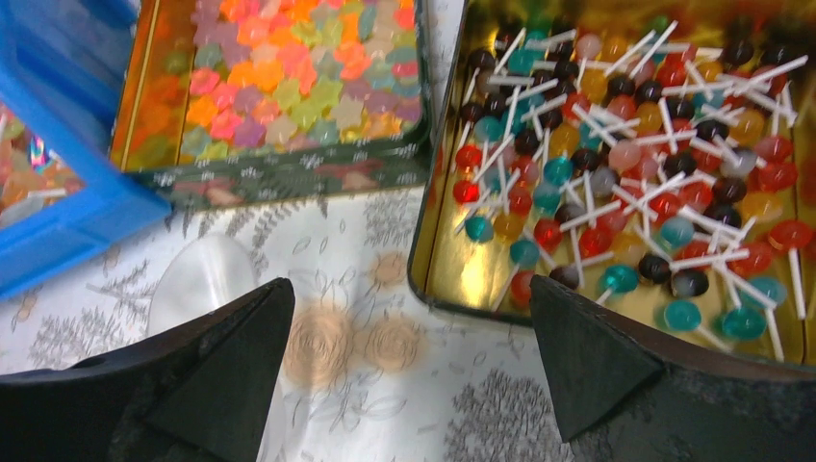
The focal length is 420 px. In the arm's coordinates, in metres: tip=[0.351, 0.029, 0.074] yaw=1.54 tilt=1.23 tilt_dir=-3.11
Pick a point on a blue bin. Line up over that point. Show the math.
Blue bin: at (66, 38)
Where the gripper would land: (435, 318)
Gap right in the image ~ -0.183 m
Gap up in the image ~ 0.140 m
Image right, in the arm's axes = (cos(yaw), sin(yaw)) = (cos(1.54), sin(1.54)) = (0.031, 1.000)
Image up, in the arm's axes = (-sin(yaw), cos(yaw)) = (-1.000, 0.031)
Move = gap right * image right + gap up * image up = -0.183 * (0.031, 1.000) + 0.140 * (-1.000, 0.031) = (-0.146, -0.179) m
New position = tip + move = (0.351, 0.029) + (-0.146, -0.179) = (0.205, -0.150) m
Distance to move = sqrt((-0.146)**2 + (-0.179)**2) = 0.231 m
Lined up already (within 0.02 m)? 0.231 >= 0.02, so no
